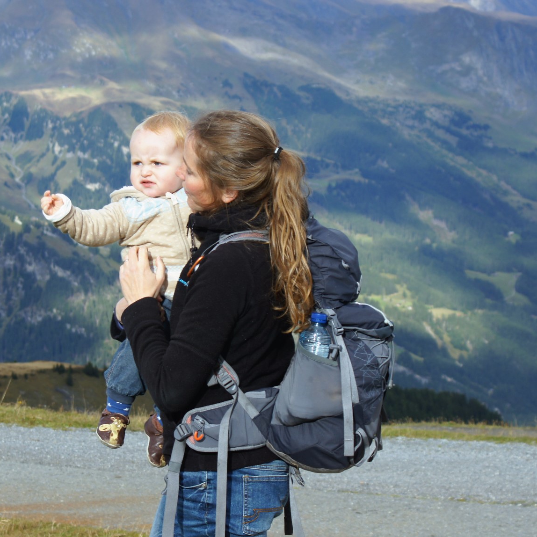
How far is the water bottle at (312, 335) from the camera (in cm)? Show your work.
Opposite edges: (315, 311), (315, 354)
True size: about 19.1 cm
Apparent size = 354 - 311 = 43 px
Focal length: about 760 px
Distance from the camera = focal length * true size / apparent size = 760 * 19.1 / 43 = 337.6 cm
